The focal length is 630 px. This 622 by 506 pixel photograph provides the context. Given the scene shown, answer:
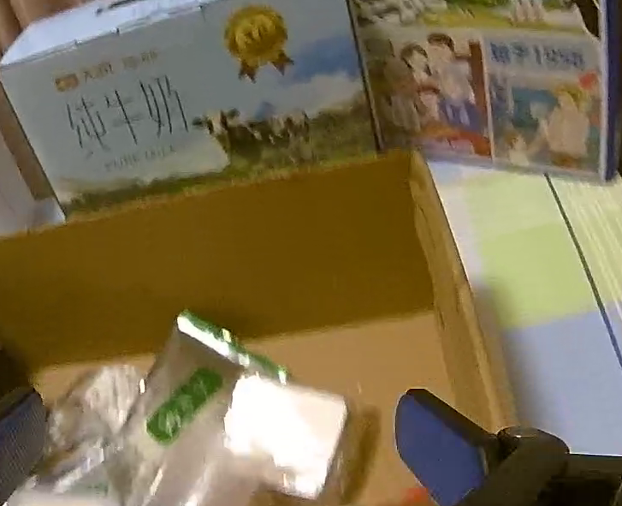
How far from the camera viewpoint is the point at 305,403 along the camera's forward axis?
0.35m

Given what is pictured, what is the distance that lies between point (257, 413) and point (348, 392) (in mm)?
76

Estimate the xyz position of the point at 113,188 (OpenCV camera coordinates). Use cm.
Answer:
(-16.4, -5.4, 51.7)

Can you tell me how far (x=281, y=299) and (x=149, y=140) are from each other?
180 mm

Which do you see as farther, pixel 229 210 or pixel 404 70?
pixel 404 70

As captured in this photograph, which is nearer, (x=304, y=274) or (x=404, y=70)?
(x=304, y=274)

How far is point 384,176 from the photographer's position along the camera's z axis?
0.36 metres

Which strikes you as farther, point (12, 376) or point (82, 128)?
point (82, 128)

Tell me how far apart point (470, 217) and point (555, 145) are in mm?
97

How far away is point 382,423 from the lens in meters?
0.38

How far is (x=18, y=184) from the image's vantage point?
0.61 meters

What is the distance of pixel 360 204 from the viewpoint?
0.37 m

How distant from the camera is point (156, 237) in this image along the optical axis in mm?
383

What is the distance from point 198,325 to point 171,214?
0.278 feet

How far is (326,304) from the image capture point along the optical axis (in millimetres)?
423

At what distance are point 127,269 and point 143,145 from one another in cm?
14.1

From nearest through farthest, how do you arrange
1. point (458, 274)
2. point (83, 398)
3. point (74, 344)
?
point (458, 274) < point (83, 398) < point (74, 344)

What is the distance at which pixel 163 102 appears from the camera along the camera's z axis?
18.88 inches

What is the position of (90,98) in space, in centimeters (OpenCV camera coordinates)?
(-17.0, -12.1, 46.7)

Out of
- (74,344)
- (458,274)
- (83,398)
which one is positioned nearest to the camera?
(458,274)

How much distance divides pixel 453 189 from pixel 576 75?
5.71 inches

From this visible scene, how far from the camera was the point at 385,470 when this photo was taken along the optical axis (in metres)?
0.35

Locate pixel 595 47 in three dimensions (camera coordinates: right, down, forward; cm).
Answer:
(21.7, -15.0, 42.9)
